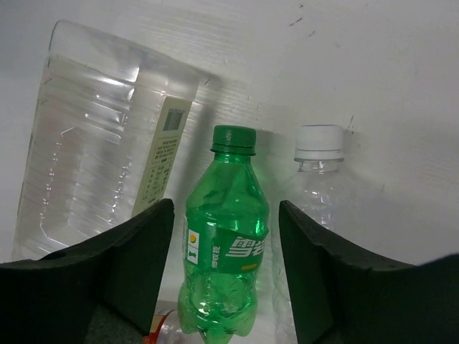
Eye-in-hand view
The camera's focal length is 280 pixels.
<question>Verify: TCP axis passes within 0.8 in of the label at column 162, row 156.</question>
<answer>no</answer>
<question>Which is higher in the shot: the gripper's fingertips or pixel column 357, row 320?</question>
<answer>the gripper's fingertips</answer>
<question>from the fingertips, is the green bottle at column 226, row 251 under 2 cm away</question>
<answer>no</answer>
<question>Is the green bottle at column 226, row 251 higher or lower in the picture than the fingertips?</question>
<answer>lower</answer>
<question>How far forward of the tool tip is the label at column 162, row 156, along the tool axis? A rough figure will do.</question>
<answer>0.05 m</answer>
